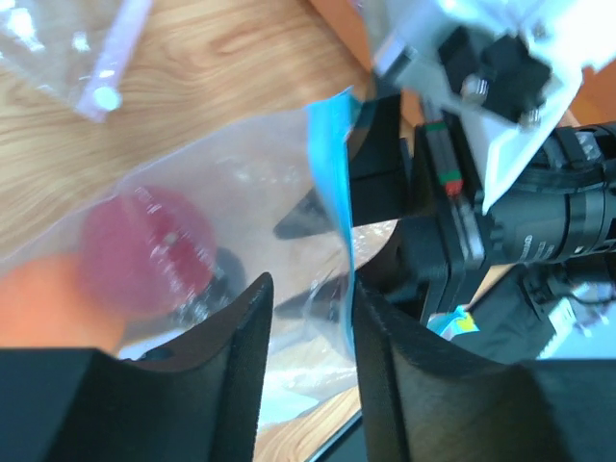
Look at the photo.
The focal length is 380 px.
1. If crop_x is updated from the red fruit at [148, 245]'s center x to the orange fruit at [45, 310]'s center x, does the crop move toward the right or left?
Left
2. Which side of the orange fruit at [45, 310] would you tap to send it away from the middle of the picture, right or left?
Right
